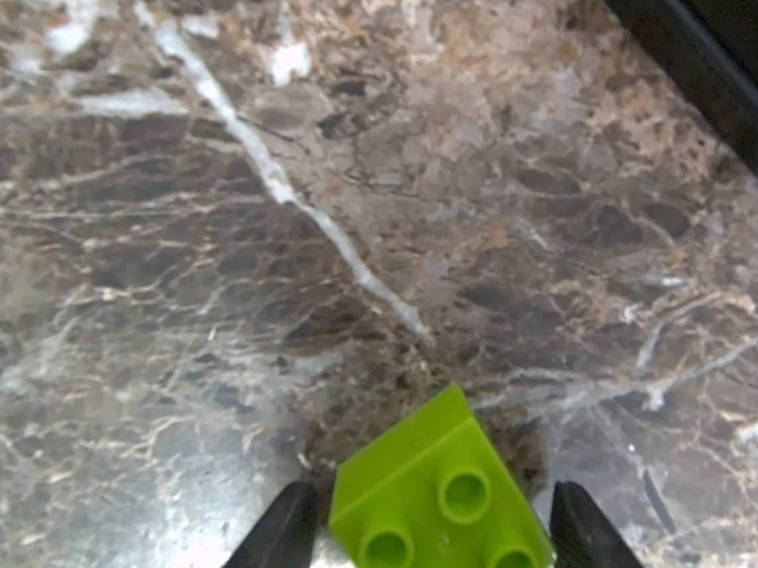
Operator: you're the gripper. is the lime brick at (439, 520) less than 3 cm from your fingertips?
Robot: Yes.
